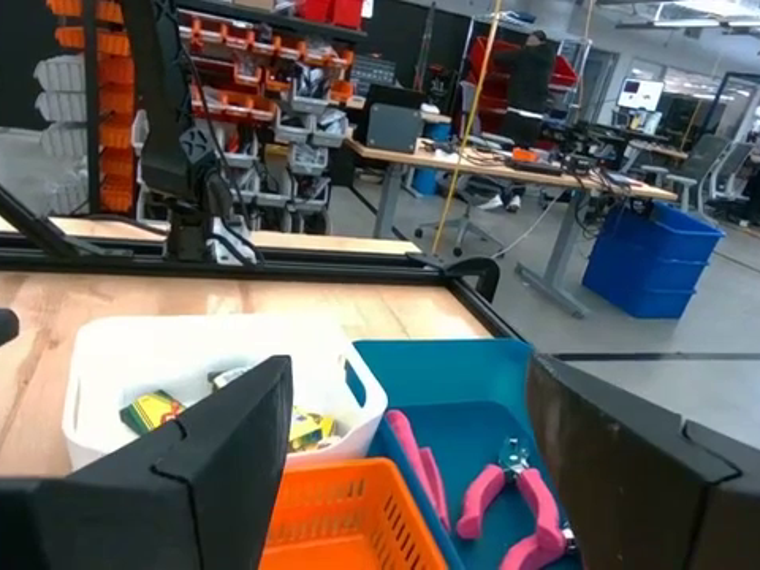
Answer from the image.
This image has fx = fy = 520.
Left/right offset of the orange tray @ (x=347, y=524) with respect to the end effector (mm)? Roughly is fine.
left: 17 mm
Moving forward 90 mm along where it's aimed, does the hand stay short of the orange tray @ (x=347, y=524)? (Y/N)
Y
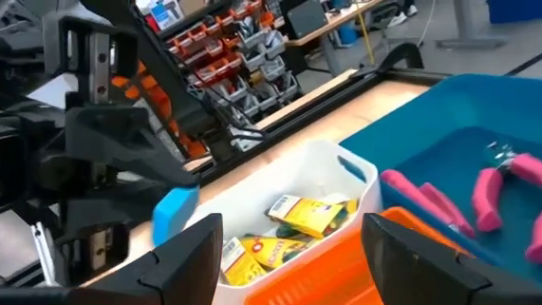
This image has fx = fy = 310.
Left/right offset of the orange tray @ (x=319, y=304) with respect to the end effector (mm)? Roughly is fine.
right: 38 mm
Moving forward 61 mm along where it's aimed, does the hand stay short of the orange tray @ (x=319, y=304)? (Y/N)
Y
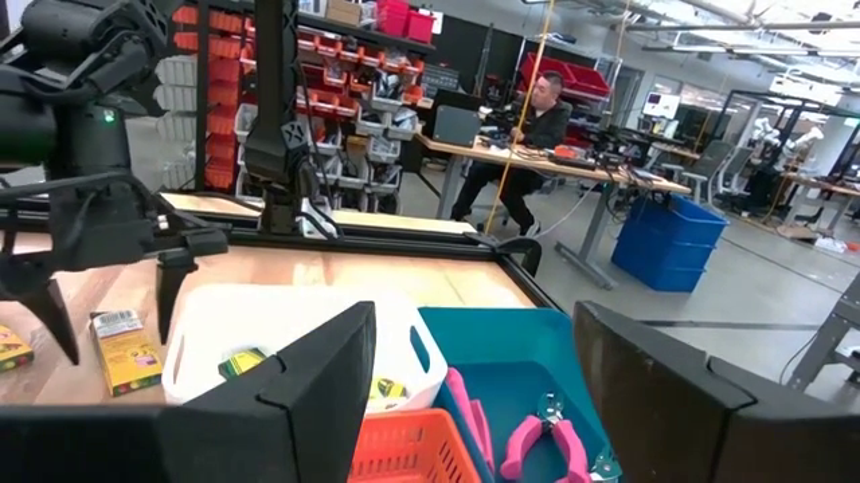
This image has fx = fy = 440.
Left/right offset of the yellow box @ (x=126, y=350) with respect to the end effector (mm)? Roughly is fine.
left: 284 mm
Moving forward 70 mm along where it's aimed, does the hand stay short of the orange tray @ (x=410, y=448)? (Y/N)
Y
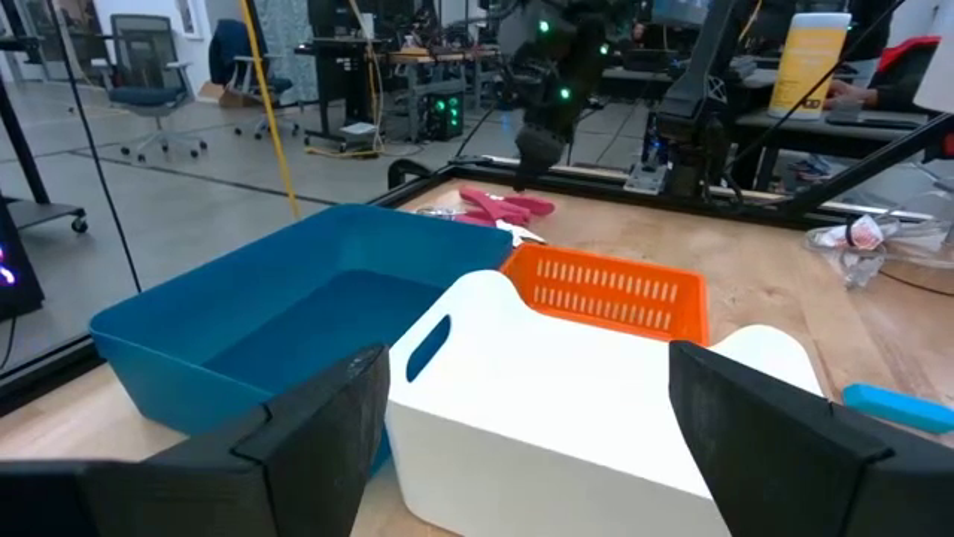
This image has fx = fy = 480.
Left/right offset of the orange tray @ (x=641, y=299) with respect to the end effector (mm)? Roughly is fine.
right: 126 mm
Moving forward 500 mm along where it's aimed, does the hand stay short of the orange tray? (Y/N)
N
